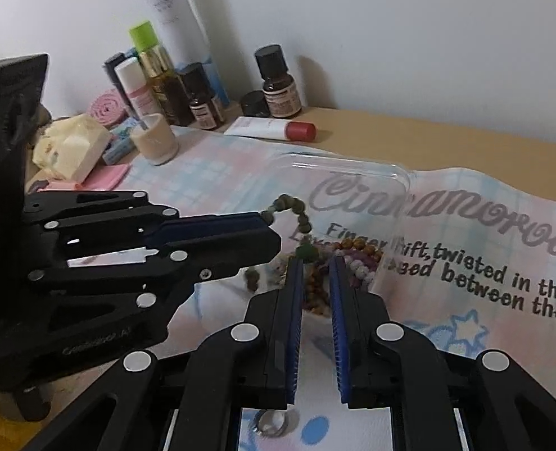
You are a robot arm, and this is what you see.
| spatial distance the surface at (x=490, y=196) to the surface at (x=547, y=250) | 59 mm |
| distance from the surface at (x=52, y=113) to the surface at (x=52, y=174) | 973 mm |
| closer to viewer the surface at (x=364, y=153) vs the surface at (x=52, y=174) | the surface at (x=364, y=153) |
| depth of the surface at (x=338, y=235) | 251 mm |
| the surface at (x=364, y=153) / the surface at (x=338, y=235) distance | 96 mm |
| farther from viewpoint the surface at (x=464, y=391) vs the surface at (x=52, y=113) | the surface at (x=52, y=113) |
